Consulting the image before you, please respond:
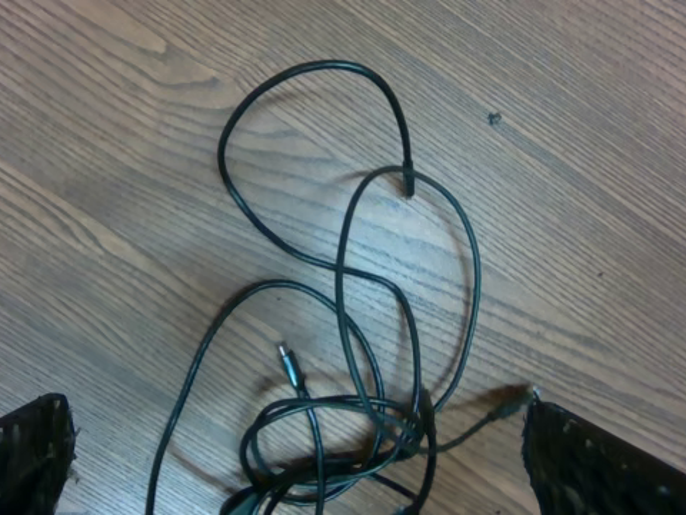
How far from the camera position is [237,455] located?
304mm

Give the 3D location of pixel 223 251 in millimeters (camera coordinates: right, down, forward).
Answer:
(-79, -4, 303)

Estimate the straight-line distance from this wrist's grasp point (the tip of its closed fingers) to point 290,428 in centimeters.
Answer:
23.2

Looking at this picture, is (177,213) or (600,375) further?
(600,375)

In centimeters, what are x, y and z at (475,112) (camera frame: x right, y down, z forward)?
(9.2, -10.2, 33.4)

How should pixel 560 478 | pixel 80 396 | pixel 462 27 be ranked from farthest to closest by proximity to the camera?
1. pixel 462 27
2. pixel 80 396
3. pixel 560 478

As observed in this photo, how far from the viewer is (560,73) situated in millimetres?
346

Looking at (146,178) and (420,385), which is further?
(420,385)

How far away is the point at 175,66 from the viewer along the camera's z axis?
0.976 ft

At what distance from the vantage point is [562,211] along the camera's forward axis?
1.133 feet

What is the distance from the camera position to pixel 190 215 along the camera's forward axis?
0.980 feet

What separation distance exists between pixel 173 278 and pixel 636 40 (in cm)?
37.3

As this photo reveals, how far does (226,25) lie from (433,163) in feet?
0.552

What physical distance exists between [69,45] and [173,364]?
0.716 ft

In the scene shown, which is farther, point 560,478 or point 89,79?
point 89,79

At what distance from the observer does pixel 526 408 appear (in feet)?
1.115

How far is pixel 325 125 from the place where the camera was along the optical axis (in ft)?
1.033

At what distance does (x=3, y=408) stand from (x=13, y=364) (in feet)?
0.095

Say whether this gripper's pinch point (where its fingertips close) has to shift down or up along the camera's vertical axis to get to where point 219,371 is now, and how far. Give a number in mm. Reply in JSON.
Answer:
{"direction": "down", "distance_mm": 41}

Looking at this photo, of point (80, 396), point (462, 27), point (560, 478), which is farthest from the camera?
point (462, 27)

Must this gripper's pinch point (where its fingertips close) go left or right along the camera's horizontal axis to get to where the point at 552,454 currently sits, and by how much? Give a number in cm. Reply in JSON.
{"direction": "right", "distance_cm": 4.8}

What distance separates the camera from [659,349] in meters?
0.359

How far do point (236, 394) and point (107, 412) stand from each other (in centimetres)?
8.4

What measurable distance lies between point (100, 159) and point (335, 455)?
0.251 meters

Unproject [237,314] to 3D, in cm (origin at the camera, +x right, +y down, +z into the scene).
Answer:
(-7.0, 3.7, 30.4)

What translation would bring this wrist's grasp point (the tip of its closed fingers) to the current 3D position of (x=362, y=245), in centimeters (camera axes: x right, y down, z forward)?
(2.1, -4.2, 22.4)

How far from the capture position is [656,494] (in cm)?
6.6
